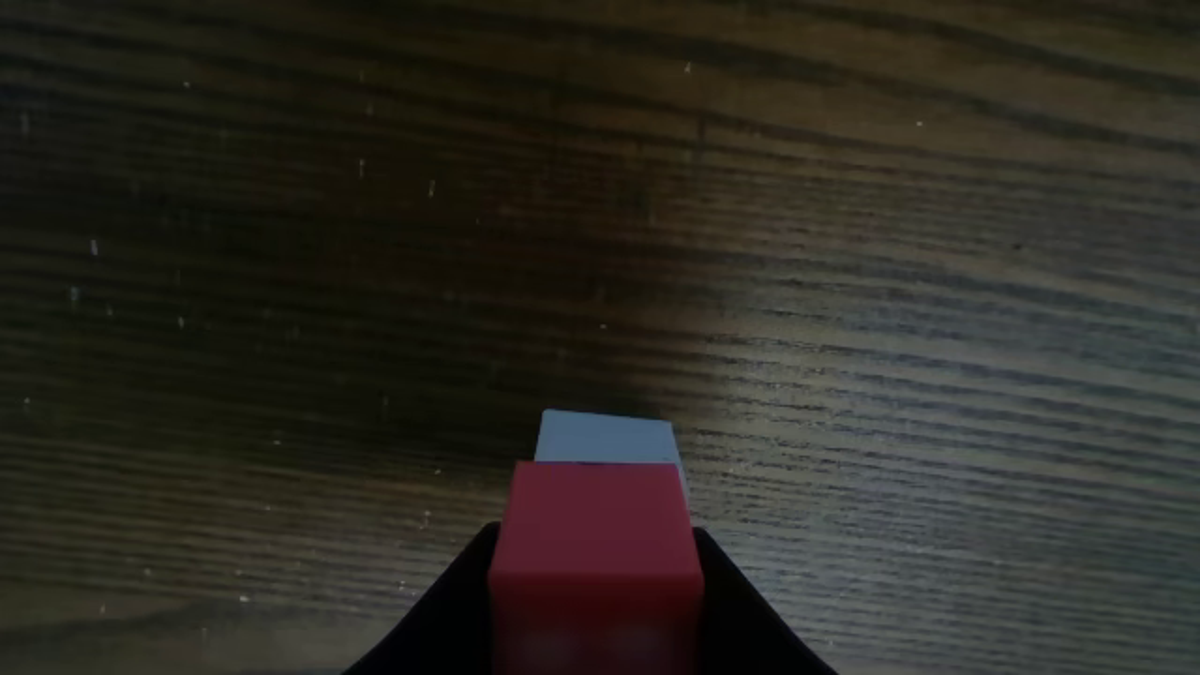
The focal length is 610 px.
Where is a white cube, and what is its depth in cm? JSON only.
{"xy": [610, 441], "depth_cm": 11.5}
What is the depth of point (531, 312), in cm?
11.7
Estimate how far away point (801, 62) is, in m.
0.104
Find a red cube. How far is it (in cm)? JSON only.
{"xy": [597, 535], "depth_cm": 8.0}
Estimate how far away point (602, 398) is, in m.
0.121
